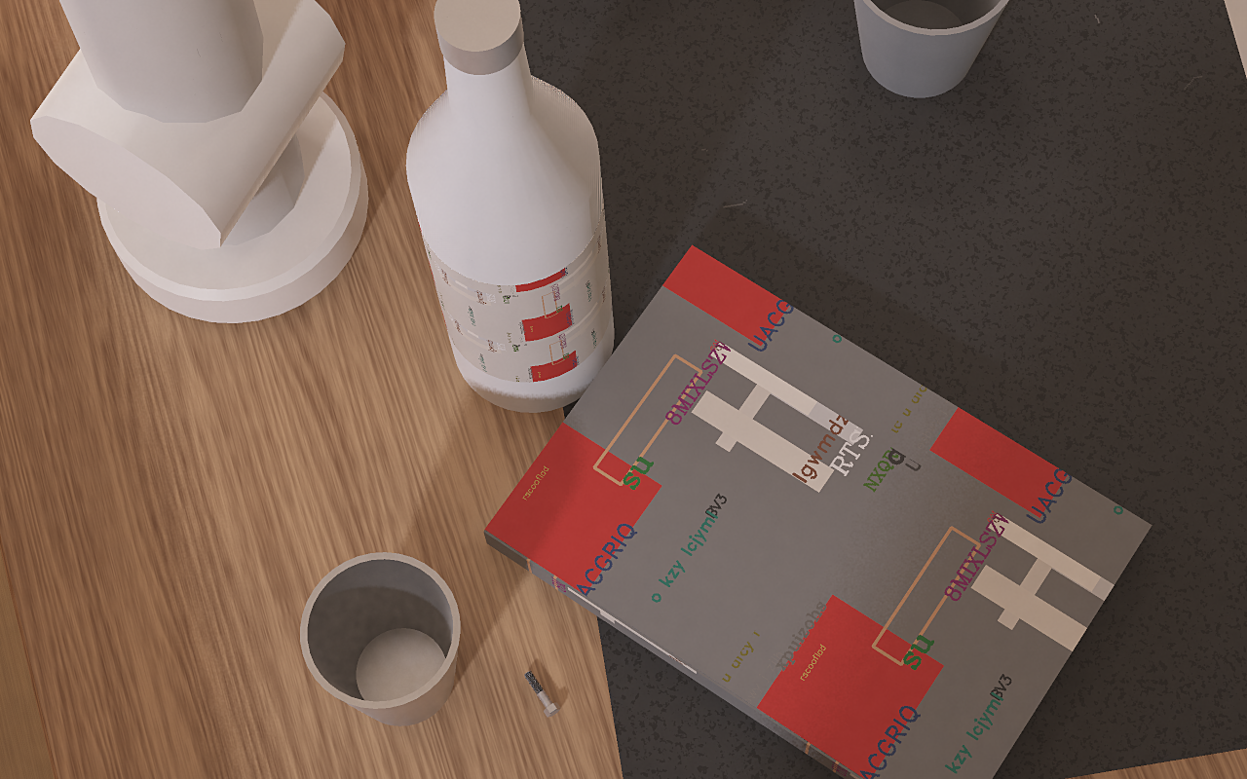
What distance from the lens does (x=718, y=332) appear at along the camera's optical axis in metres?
1.058

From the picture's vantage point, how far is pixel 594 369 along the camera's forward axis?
1.055 m

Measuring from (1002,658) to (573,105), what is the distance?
30.9 cm

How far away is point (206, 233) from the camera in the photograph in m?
0.986

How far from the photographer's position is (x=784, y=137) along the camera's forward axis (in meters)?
1.114

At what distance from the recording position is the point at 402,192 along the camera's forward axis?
43.69 inches

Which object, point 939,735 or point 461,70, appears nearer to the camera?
point 461,70

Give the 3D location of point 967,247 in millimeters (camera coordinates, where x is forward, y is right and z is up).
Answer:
(1091, 162, 67)

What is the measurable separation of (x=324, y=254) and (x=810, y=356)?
228 mm

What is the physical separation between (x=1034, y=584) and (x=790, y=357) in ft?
0.491

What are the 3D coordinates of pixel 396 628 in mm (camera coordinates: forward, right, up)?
(1030, -101, -106)

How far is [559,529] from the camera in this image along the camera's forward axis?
1028 millimetres

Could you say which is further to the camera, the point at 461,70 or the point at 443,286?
the point at 443,286

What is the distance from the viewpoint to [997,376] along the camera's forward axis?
1.068 m

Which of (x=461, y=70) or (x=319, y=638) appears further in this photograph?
(x=319, y=638)

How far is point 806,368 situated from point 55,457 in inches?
13.70

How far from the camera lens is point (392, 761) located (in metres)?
1.013
